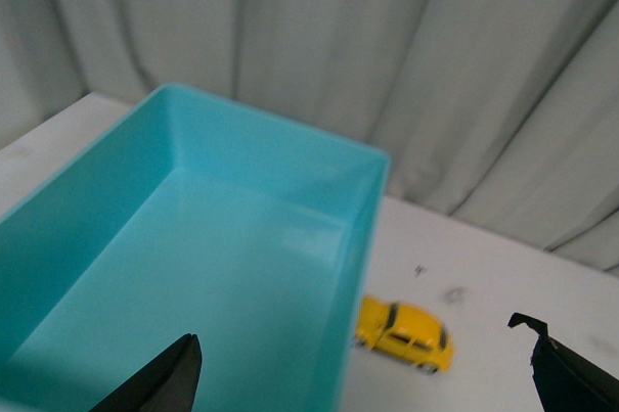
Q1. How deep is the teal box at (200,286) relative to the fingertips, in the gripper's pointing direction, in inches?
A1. 9.0

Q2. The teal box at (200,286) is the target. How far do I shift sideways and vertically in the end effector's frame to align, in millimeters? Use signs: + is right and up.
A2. (-120, -145)

